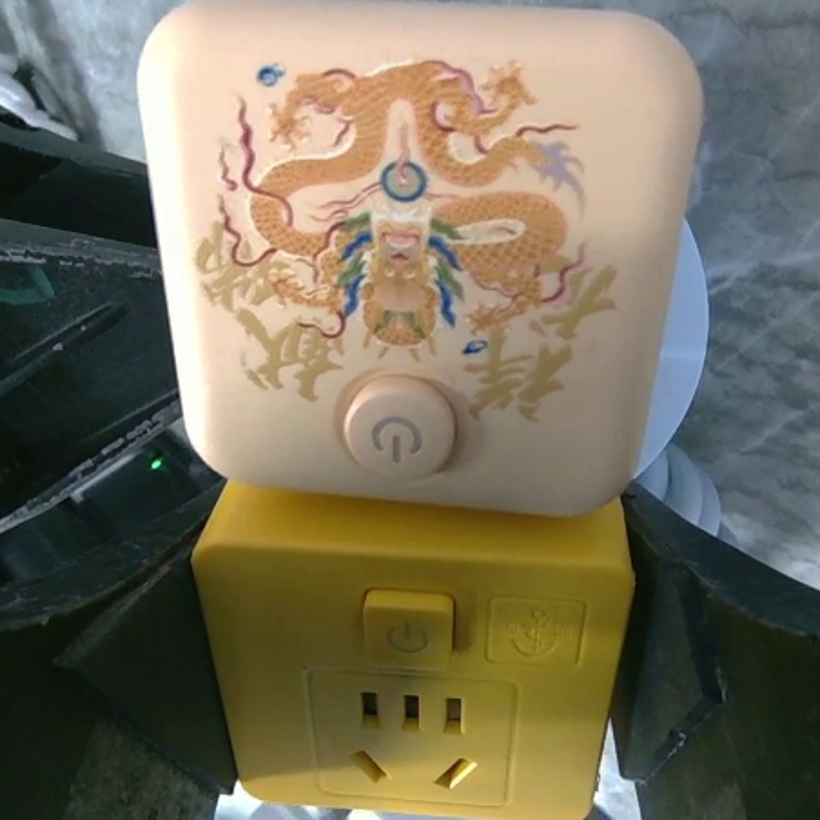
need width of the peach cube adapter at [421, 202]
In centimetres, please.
5.5 centimetres

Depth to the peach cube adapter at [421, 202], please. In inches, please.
2.8 inches

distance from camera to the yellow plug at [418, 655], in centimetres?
9.5 centimetres

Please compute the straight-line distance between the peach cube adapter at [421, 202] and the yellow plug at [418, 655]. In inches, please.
2.3 inches

